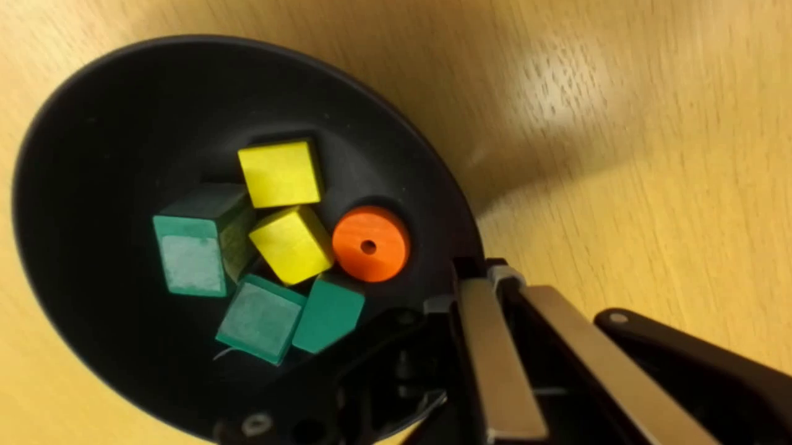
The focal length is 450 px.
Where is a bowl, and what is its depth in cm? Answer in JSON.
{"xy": [142, 118], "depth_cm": 17.4}
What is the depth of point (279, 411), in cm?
8.4
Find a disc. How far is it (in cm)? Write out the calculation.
Pixel: (371, 264)
Endpoints: (362, 206), (378, 282)
Span in the image = sqrt((378 - 362)**2 + (282 - 206)**2) = 78 px
Actual span ~ 3.8 cm
Depth = focal length * actual span / span in the image = 450 * 3.8 / 78 = 21.9 cm
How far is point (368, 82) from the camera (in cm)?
19.4
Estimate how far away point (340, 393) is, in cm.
9.0
